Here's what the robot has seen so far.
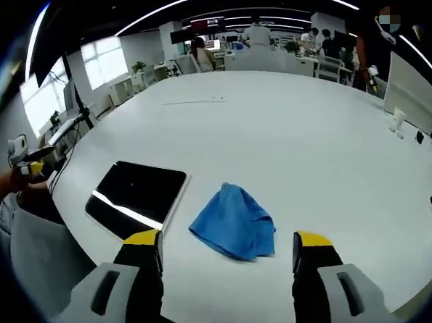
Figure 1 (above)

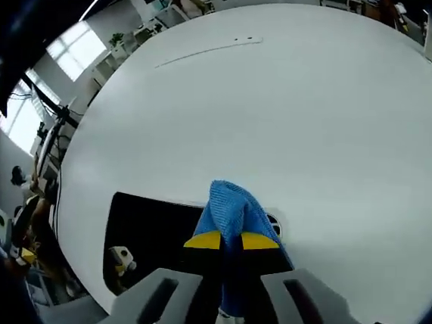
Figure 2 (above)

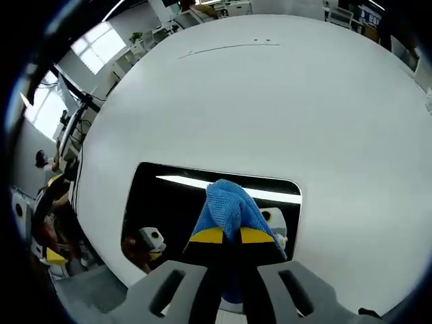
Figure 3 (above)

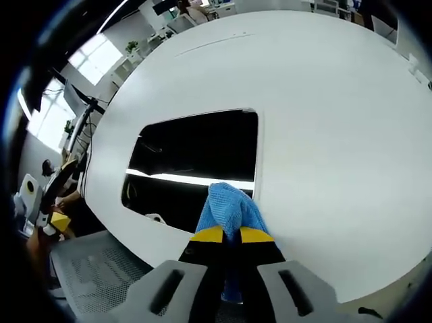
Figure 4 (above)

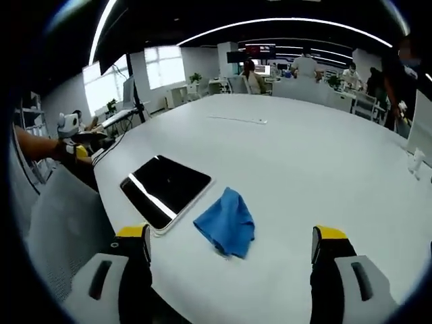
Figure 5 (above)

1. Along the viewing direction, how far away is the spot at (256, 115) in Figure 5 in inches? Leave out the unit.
24.2
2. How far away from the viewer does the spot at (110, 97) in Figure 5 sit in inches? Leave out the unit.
109.2
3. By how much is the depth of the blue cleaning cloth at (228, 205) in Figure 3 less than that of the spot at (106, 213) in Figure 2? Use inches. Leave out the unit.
3.8
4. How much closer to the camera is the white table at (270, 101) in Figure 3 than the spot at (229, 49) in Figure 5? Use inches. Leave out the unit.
153.0
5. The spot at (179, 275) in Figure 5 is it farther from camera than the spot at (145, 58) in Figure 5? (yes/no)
no
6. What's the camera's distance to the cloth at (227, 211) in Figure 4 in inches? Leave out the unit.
3.6
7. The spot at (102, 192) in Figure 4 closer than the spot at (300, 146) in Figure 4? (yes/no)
no
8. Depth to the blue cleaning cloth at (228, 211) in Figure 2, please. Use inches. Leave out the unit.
3.7
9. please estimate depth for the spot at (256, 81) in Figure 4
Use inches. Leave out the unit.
7.3
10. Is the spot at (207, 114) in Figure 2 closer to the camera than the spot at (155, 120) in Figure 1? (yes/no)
yes
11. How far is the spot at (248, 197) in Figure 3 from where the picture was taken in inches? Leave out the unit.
4.0
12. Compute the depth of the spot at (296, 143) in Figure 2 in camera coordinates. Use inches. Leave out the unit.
5.7
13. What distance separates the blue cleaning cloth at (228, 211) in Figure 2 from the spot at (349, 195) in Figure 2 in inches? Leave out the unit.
4.5
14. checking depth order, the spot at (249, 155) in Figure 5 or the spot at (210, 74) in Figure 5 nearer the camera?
spot at (249, 155) in Figure 5
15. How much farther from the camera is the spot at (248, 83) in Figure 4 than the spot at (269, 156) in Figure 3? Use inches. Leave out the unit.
1.6
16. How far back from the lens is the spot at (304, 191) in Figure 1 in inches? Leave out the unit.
8.4
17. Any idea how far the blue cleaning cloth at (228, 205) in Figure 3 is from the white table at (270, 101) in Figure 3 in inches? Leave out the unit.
6.1
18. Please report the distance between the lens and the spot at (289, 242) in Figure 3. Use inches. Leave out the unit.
4.3
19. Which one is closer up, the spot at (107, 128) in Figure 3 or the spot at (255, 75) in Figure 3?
spot at (255, 75) in Figure 3
